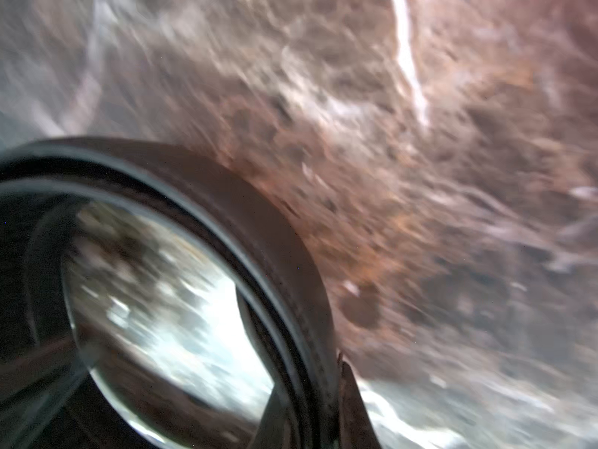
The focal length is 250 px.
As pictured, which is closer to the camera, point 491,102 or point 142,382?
point 491,102

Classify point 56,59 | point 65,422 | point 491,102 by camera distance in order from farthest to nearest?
point 65,422 → point 56,59 → point 491,102

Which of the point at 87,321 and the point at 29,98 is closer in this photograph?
the point at 29,98

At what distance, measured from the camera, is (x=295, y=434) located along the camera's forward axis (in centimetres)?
6.8

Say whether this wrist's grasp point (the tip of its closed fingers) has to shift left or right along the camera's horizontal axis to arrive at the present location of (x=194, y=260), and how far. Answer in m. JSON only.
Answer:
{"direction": "left", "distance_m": 0.045}

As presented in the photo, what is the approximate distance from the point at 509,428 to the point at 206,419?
0.407ft

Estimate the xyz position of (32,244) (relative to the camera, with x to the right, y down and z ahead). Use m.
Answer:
(-0.102, 0.007, 0.101)

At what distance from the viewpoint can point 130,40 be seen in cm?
8.5

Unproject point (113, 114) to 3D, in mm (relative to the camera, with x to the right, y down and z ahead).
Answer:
(-64, -36, 92)

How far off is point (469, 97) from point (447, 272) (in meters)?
0.049

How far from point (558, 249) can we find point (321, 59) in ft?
0.289

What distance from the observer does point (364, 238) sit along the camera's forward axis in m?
0.083

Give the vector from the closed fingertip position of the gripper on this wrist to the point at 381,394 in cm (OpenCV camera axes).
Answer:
(2.6, 0.9, 0.1)

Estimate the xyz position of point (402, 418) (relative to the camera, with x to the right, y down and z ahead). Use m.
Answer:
(0.041, 0.071, 0.095)

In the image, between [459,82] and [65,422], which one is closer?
[459,82]

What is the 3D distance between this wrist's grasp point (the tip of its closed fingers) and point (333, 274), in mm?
37

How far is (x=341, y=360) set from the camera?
94 millimetres

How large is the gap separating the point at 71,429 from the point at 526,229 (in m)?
0.194

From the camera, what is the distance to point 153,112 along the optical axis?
89 millimetres

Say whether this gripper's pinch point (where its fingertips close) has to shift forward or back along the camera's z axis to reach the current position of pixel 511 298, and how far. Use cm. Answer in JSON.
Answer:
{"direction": "back", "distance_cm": 1.7}

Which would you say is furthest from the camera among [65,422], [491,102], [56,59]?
[65,422]

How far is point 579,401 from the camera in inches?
3.13

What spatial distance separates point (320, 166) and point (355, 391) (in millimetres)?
66

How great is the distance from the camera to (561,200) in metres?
0.069

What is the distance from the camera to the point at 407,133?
2.89 inches

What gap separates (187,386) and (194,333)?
2.7 centimetres

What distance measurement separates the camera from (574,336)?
76 mm
